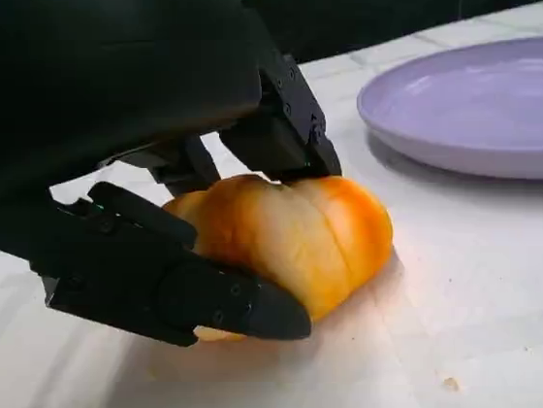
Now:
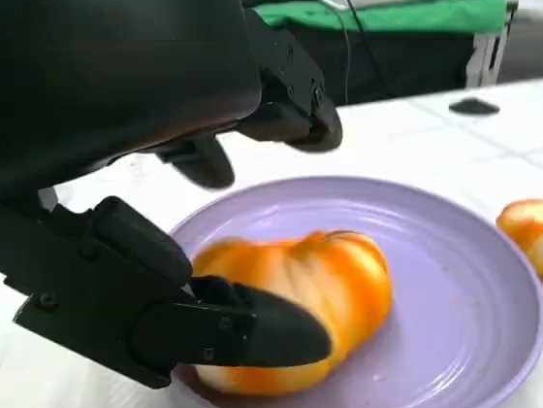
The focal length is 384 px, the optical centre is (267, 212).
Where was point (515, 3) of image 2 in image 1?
out of view
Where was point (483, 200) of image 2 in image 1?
out of view
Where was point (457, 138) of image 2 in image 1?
out of view
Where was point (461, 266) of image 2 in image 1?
out of view
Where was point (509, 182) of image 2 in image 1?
out of view
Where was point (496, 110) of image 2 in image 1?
out of view
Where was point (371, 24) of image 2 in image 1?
out of view
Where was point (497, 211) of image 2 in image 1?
out of view
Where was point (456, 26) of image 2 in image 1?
out of view
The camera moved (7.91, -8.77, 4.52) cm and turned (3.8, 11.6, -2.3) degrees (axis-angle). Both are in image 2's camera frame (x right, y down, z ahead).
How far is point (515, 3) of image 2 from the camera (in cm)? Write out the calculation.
In image 1: out of view, so can't triangulate
Depth by eye ≈ 75.4 cm
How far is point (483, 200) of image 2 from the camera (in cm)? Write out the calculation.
In image 1: out of view, so can't triangulate
Depth by eye ≈ 29.8 cm
